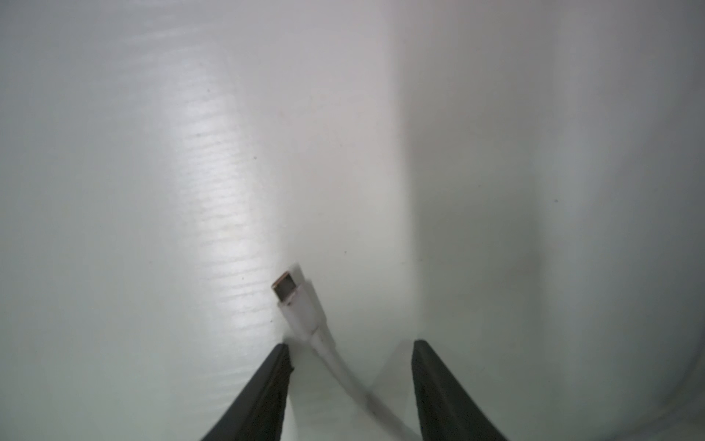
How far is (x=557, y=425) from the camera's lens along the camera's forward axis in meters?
0.114

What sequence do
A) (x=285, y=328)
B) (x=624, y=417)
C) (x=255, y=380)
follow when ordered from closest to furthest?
(x=255, y=380)
(x=285, y=328)
(x=624, y=417)

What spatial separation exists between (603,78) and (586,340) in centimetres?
10.0

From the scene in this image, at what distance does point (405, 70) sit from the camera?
0.084 meters

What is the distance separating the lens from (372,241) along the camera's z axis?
0.093 metres

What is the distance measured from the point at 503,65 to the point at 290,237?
0.309ft

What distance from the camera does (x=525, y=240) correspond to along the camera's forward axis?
3.85 inches

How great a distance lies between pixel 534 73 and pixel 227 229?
0.120 m

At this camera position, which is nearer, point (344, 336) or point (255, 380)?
point (255, 380)

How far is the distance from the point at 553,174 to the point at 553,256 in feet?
0.102

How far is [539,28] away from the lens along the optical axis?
0.086m

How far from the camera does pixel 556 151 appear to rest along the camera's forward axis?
0.305ft

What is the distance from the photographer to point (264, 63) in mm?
79

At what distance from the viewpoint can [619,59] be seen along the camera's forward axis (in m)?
0.090

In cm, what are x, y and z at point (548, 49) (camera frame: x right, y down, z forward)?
(7.1, -5.5, 8.7)

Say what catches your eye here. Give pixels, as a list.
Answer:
- cable (305, 314)

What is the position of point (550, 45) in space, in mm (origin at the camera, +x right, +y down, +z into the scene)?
(71, -56, 87)

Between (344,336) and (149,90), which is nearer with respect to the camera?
(149,90)
